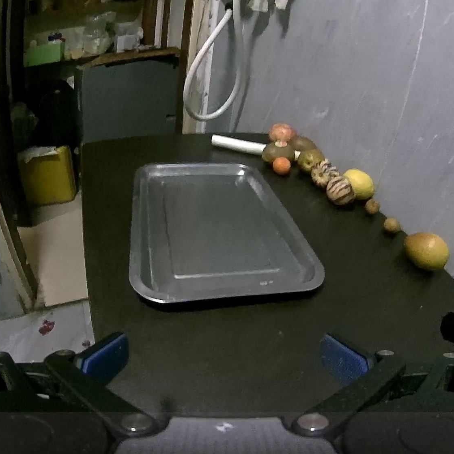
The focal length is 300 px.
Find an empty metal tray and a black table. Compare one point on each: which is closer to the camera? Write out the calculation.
Empty metal tray: at (222, 232), depth ≈ 37.3 cm
Black table: at (364, 297), depth ≈ 31.5 cm
Depths: 31.5 < 37.3
Closer to the camera: black table
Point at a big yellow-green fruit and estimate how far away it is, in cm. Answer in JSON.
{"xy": [426, 250], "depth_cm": 34.3}
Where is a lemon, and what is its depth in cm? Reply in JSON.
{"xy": [359, 183], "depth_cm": 46.4}
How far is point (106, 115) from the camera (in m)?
1.054
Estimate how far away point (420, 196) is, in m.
0.405
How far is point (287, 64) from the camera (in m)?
0.605
